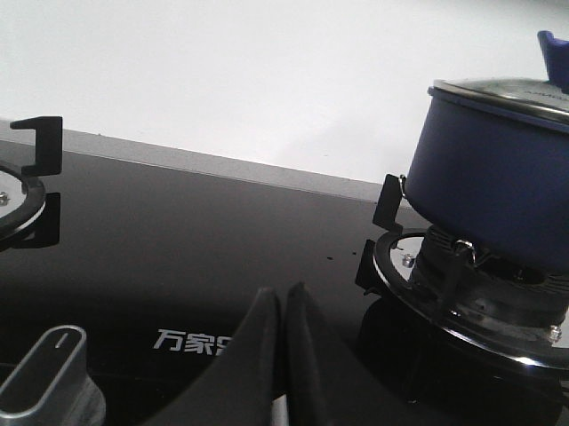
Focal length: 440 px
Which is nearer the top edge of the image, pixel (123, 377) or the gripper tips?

the gripper tips

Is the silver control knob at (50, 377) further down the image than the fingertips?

yes

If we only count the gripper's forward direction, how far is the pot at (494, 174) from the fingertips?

6 in

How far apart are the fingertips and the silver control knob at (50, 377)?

4 in

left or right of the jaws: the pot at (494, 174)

right

